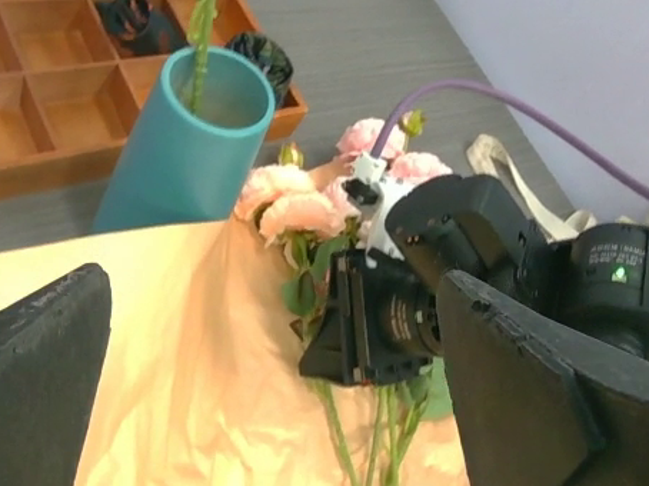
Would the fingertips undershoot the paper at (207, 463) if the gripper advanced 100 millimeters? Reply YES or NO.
NO
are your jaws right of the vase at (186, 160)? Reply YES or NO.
YES
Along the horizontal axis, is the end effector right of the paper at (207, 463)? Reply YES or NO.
YES
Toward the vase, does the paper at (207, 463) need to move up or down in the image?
up
